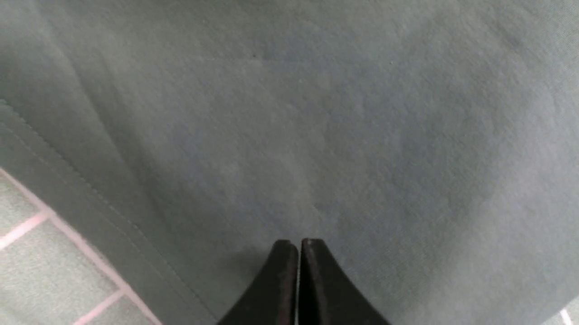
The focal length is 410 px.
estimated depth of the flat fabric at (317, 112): 5.4 in
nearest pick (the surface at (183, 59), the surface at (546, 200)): the surface at (183, 59)
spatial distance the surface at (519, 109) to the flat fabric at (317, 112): 2.8 in
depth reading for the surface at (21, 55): 4.7 in
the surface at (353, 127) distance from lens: 5.5 in
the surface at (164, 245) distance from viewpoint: 5.7 in
